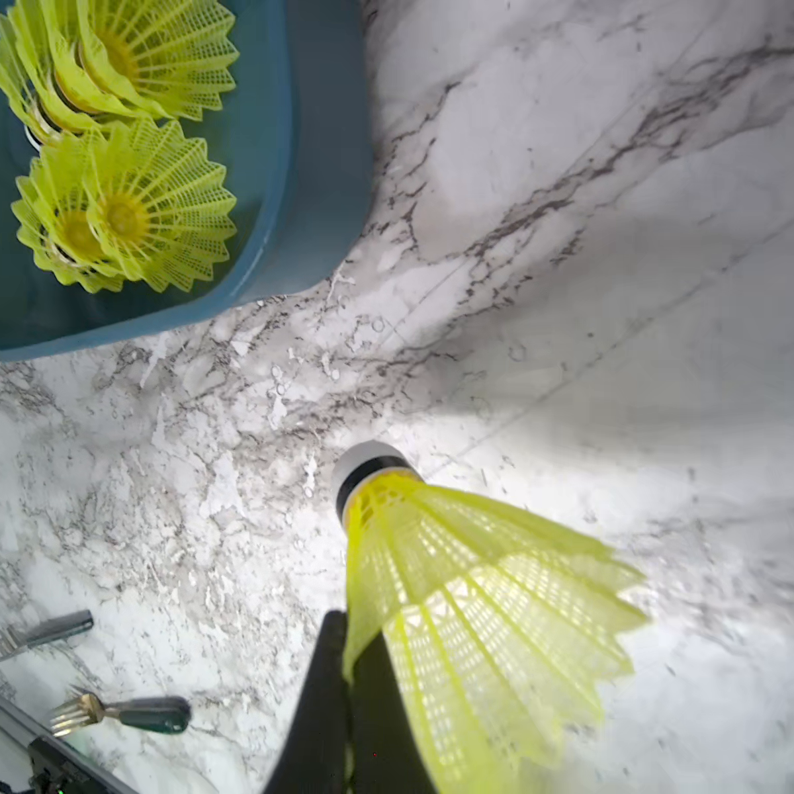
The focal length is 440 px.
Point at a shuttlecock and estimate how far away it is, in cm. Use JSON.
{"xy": [161, 205], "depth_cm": 22.2}
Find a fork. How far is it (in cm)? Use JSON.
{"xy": [161, 715], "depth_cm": 30.2}
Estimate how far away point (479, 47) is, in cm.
14.4
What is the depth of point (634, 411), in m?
0.134
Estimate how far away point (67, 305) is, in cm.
27.2
